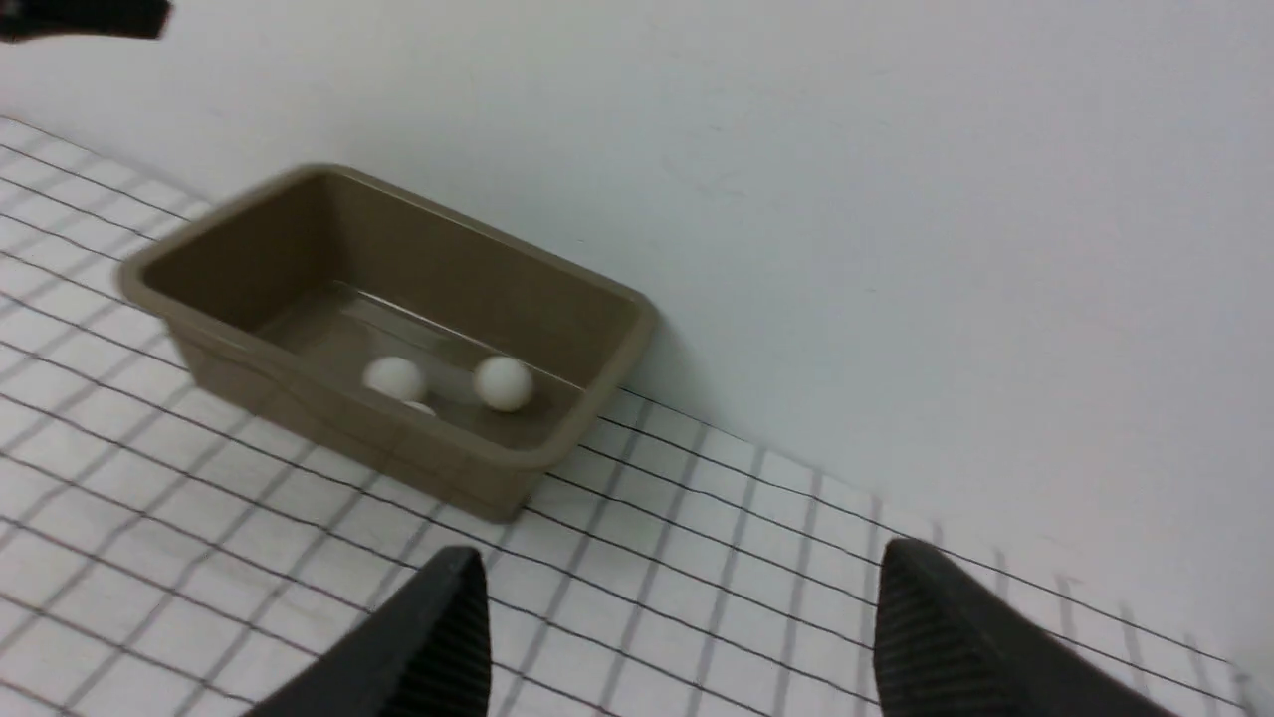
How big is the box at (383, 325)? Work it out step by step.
Physical size: about 30.5 cm
Edge pixels: (175, 233), (593, 419)
Apparent size = sqrt((593 - 175)^2 + (419 - 233)^2) = 458 px
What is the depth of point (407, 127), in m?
0.69
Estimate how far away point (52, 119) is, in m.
0.82
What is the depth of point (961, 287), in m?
0.60
